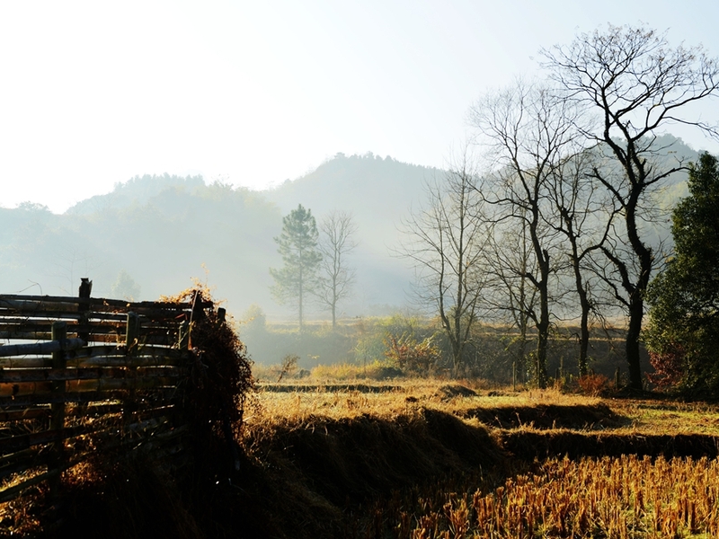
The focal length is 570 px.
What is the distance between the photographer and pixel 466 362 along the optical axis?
3506 cm

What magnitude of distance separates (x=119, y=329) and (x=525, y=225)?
81.5 ft

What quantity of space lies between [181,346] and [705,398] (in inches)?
725

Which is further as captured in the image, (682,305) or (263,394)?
(682,305)

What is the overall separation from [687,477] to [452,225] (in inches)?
1013

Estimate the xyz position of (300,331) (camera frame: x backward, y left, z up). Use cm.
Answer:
(-5557, 582, -607)

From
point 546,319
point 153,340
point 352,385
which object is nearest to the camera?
point 153,340

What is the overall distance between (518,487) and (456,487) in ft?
3.06

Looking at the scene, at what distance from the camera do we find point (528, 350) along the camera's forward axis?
35208 millimetres

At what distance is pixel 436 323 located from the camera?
4141cm

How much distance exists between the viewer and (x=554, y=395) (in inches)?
600

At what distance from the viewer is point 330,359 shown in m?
48.1

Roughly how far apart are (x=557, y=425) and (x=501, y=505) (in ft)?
21.5

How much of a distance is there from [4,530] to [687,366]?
69.2ft

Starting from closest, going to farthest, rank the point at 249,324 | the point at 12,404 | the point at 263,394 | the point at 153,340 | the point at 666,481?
the point at 12,404
the point at 153,340
the point at 666,481
the point at 263,394
the point at 249,324

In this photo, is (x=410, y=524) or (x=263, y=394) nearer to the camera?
(x=410, y=524)

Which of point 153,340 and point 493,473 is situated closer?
point 153,340

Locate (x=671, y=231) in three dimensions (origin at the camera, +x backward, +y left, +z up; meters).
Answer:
(-20.39, -11.06, 1.35)

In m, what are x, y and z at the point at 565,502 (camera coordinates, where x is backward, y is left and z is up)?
(-6.60, -2.38, -2.69)

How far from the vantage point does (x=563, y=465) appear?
29.1ft

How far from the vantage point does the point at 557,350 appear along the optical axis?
112 ft

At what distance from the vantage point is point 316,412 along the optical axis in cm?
833

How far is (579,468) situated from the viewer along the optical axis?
8715 mm
